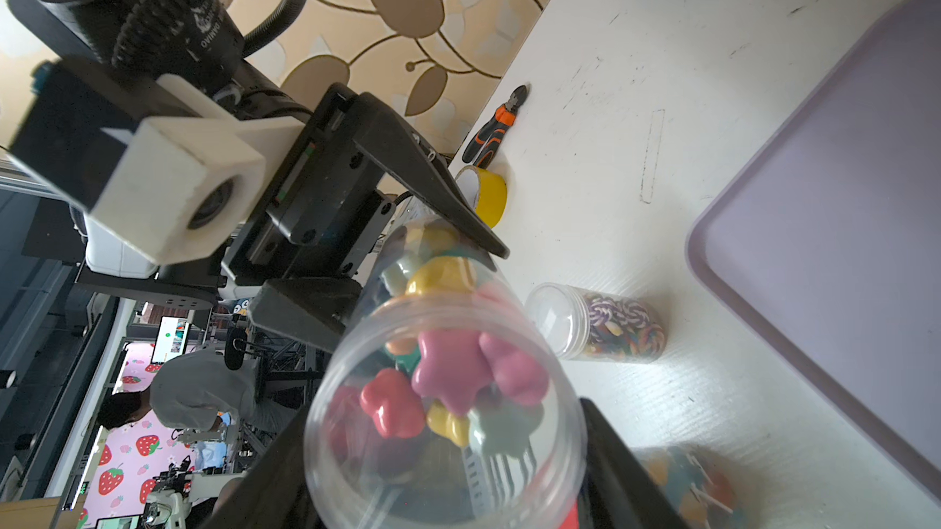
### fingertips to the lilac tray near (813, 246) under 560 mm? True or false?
true

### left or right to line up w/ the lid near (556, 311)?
right

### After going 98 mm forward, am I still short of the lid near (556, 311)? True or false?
true

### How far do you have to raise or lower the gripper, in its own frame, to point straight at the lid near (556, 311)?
down by 89 mm

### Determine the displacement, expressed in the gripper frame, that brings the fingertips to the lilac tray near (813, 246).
right by 251 mm; down by 34 mm; forward by 147 mm

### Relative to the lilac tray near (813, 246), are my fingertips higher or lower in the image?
lower

